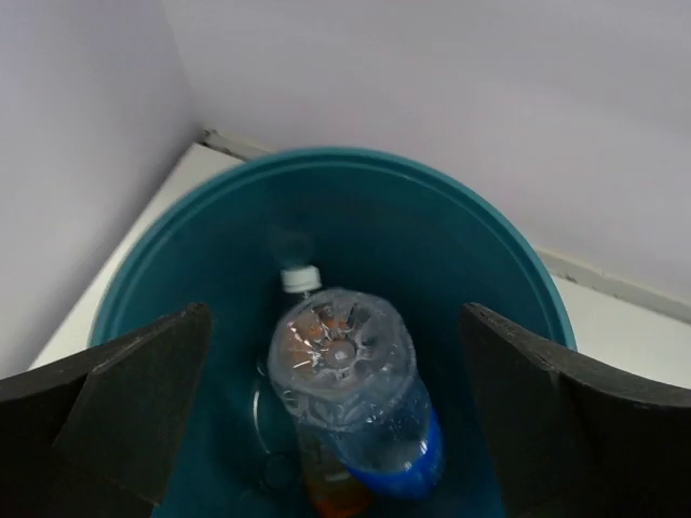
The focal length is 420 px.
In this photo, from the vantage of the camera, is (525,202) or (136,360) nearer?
(136,360)

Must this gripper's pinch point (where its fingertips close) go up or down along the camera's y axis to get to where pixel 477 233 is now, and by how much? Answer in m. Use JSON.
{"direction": "up", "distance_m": 0.036}

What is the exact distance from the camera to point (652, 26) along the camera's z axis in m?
0.322

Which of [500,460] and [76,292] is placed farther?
[76,292]

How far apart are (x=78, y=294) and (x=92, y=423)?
0.522 m

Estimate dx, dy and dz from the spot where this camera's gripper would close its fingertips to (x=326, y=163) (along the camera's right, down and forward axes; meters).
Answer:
(-0.008, -0.080, 0.117)

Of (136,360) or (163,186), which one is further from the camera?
(163,186)

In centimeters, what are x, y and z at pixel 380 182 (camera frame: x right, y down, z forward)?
(2.1, -5.4, 27.6)

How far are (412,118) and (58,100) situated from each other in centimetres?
36.5

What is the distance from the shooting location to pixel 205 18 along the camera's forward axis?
475mm

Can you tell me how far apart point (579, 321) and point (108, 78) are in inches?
24.69

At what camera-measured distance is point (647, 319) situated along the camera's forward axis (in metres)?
0.545

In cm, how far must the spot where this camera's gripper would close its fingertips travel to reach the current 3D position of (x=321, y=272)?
20.1

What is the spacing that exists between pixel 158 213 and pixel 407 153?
13.35 inches

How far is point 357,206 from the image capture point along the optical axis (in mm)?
295

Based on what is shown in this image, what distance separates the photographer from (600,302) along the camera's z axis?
1.809ft

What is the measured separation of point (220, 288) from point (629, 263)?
1.687 ft

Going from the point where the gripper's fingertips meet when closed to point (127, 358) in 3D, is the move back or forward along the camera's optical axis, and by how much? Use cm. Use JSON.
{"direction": "back", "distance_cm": 5.2}

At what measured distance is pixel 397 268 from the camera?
32.7cm

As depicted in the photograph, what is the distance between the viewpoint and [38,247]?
0.451 meters

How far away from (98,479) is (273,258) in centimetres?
23.8

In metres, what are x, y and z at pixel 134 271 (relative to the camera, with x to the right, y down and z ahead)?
(-0.112, 0.003, 0.220)

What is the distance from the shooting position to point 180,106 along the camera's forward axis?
0.595m

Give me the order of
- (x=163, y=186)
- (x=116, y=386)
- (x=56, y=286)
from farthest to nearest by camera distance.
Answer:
(x=163, y=186), (x=56, y=286), (x=116, y=386)

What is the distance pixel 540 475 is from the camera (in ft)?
0.290

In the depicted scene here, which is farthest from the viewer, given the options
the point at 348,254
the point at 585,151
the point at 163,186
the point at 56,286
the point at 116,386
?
the point at 163,186

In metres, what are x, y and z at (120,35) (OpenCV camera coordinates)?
(-0.246, -0.248, 0.450)
